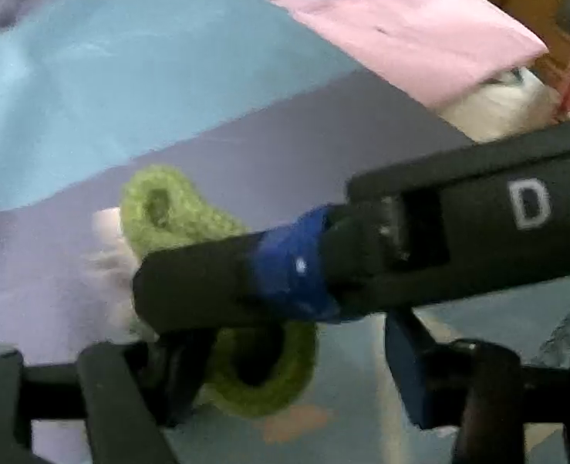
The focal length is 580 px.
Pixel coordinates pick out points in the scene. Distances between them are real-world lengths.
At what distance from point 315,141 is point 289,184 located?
53 mm

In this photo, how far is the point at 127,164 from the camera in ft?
1.19

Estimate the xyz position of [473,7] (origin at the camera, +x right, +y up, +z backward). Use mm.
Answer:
(271, 320, -749)

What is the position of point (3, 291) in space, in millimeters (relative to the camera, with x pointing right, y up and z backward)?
(-150, -34, -279)

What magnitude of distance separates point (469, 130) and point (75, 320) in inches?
20.72

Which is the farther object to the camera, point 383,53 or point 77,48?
point 383,53

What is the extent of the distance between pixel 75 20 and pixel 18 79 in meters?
0.10

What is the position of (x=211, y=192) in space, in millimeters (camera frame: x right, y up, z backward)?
(-46, 24, -355)

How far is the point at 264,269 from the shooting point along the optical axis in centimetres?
9.5

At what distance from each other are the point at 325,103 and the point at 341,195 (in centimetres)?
10.7

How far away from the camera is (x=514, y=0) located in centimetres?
135.7

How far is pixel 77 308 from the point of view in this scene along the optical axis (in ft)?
0.92

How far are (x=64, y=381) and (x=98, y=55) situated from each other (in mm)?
399

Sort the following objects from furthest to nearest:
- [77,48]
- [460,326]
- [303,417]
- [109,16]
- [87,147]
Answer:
[109,16], [77,48], [87,147], [460,326], [303,417]

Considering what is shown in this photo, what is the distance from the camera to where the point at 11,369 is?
3.53 inches

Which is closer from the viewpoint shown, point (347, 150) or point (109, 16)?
point (347, 150)

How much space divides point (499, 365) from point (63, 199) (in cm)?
29.6

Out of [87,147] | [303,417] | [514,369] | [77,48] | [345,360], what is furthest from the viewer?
[77,48]

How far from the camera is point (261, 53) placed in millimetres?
481

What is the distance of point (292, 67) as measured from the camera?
1.553 ft

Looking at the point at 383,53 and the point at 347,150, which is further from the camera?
the point at 383,53

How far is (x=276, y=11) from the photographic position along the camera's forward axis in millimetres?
540

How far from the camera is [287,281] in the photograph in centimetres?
9.3
